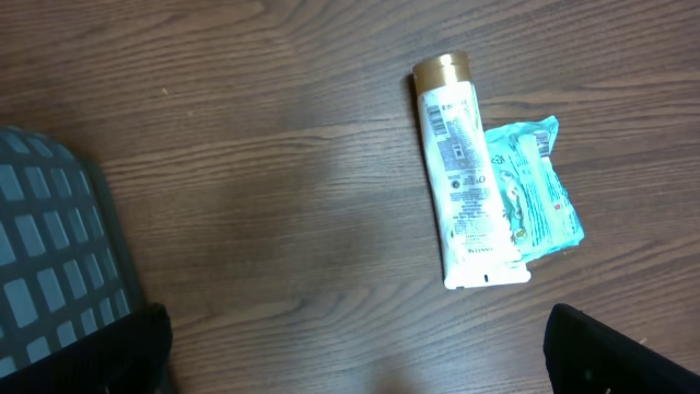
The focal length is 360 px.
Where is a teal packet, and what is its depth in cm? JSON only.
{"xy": [540, 212], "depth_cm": 31.8}
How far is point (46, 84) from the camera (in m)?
0.327
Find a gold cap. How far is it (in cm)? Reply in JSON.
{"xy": [441, 70], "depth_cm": 29.4}
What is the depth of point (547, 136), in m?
0.321
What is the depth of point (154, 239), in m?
0.342
